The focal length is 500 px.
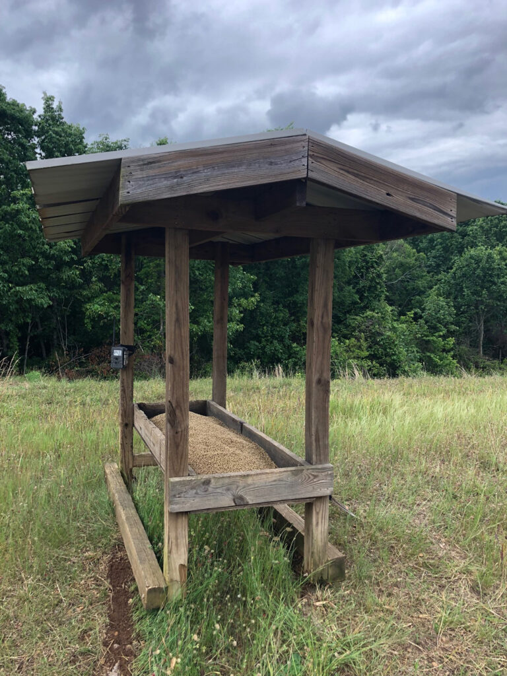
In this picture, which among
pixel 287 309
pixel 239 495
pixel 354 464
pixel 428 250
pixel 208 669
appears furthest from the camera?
pixel 428 250

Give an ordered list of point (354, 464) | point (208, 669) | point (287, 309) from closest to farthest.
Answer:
point (208, 669)
point (354, 464)
point (287, 309)

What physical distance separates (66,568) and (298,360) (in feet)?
53.6

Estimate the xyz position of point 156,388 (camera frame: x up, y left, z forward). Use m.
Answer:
(-0.88, 1.69, 8.70)

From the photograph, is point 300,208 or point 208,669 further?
point 300,208

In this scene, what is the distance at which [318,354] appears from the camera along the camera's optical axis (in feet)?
9.35

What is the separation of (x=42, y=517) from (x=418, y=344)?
21.7 metres

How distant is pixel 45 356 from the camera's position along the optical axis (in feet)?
59.8

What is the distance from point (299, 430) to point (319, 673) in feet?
10.8

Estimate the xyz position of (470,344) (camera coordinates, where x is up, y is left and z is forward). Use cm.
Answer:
(-35, -1210, 2773)

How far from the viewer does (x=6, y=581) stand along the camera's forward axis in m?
2.81

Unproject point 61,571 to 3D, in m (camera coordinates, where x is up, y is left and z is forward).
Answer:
(-1.38, 1.14, 2.94)

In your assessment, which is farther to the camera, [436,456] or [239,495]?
[436,456]

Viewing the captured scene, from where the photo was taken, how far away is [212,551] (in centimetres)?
274

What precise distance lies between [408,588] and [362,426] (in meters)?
2.74

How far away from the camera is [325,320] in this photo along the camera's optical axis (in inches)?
112

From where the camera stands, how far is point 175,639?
7.46ft

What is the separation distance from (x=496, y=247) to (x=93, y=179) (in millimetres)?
30270

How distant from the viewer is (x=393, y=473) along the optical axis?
436 centimetres

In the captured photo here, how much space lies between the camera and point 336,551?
112 inches

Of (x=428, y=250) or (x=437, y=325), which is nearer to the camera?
(x=437, y=325)

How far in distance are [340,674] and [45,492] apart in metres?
2.50

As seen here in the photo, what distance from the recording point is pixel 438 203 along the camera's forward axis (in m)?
2.63
